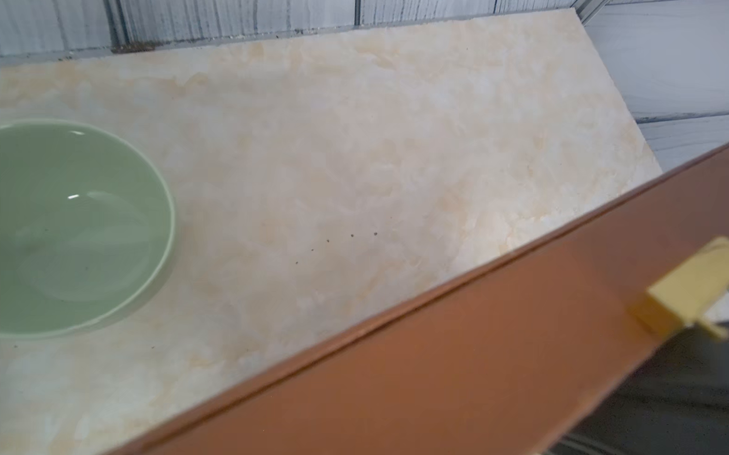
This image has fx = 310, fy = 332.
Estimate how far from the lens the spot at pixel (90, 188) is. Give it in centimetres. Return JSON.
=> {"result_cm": 19.6}
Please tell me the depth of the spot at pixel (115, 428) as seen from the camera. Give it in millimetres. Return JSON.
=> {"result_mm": 183}
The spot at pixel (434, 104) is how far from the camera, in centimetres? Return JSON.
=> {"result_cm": 35.5}
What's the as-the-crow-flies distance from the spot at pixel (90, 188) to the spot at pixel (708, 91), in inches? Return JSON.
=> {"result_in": 28.6}
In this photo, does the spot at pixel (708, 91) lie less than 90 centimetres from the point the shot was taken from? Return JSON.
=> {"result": true}
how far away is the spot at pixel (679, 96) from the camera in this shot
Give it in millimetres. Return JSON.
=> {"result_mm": 478}
